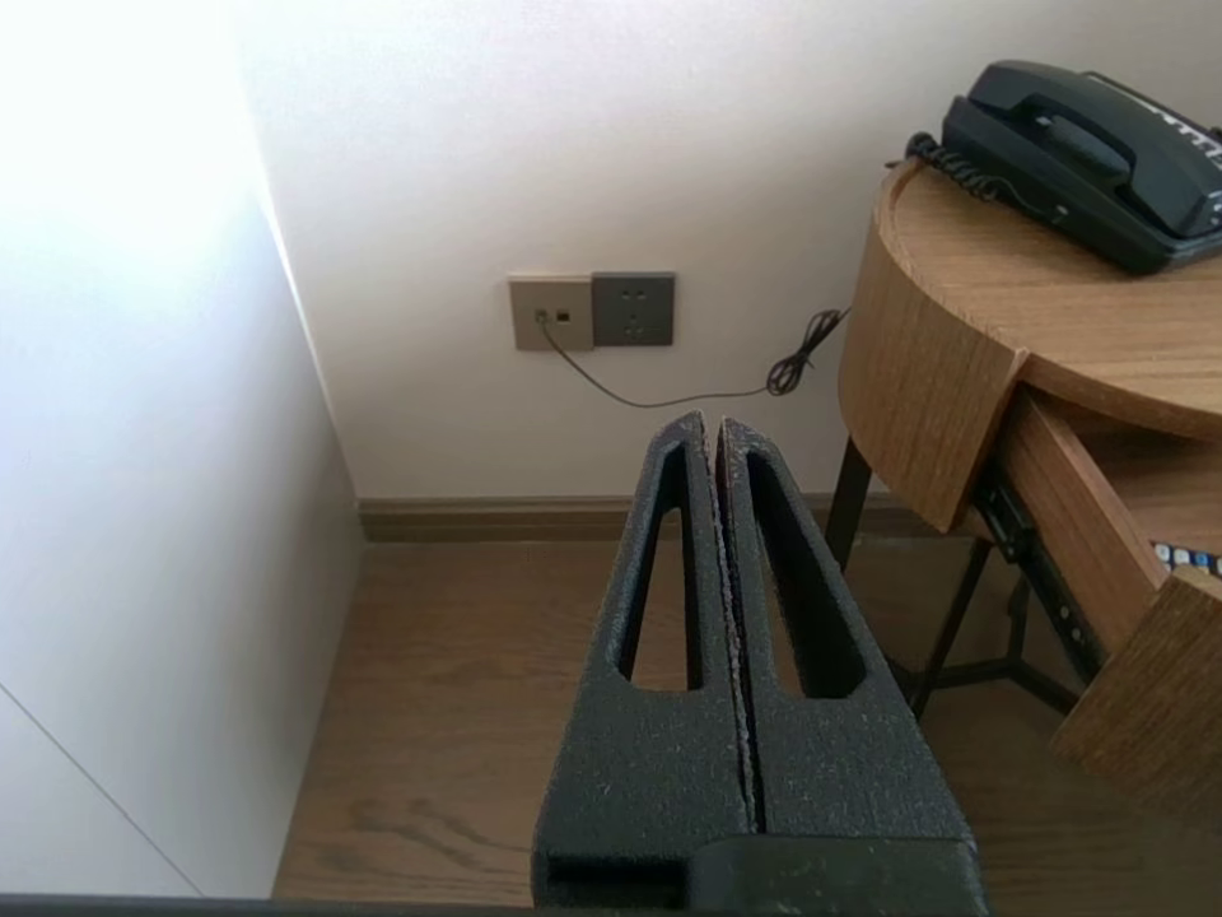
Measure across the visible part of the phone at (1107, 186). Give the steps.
Physical span ~ 10.5 cm
Edges: (1086, 246), (1140, 96)
Span in the image = sqrt((1140 - 1086)**2 + (246 - 96)**2) = 159 px
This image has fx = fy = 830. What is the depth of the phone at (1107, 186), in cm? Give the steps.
Distance from the camera = focal length * physical span / span in the image = 830 * 10.5 / 159 = 54.8 cm
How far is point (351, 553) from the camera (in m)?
1.05
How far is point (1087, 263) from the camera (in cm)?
55.3
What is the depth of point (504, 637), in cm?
98.6
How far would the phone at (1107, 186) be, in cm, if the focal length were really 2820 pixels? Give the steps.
Distance from the camera = focal length * physical span / span in the image = 2820 * 10.5 / 159 = 186.2 cm
